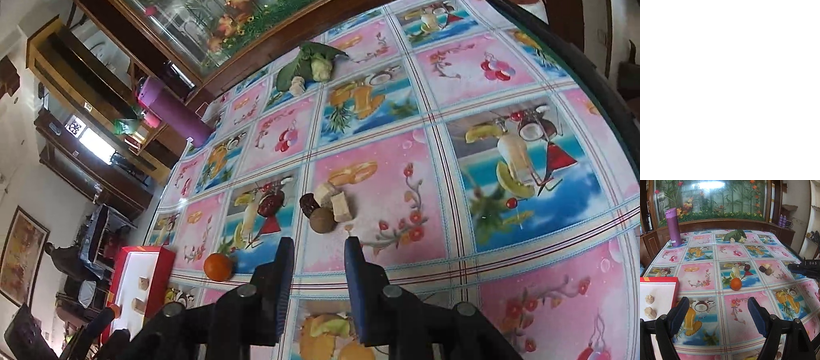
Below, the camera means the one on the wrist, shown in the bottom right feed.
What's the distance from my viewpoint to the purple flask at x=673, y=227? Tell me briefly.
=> The depth is 15 inches.
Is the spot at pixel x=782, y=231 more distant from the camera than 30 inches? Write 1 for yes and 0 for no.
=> 1
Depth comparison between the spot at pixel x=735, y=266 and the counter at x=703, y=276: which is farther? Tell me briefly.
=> The spot at pixel x=735, y=266 is the farther one.
